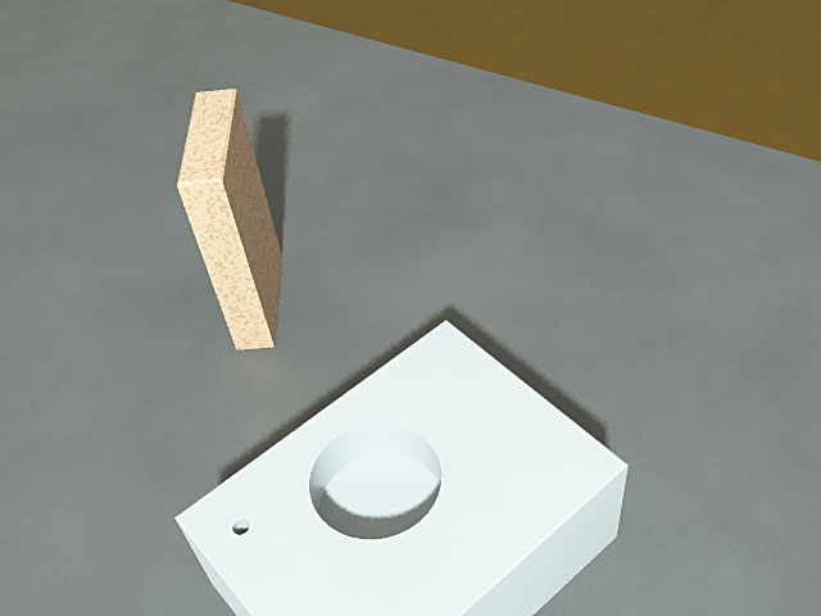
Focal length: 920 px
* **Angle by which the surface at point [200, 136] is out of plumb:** 90 deg
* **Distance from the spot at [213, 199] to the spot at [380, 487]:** 0.094 meters
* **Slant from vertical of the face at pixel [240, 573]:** 90 deg
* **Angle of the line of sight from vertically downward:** 42 deg
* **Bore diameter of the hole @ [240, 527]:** 0.004 meters
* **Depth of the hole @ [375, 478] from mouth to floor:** 0.015 meters
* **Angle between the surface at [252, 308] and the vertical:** 0 deg
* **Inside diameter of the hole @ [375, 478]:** 0.034 meters
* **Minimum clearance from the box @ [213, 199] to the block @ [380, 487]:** 0.058 meters
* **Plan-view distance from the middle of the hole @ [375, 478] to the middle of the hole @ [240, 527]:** 0.035 meters
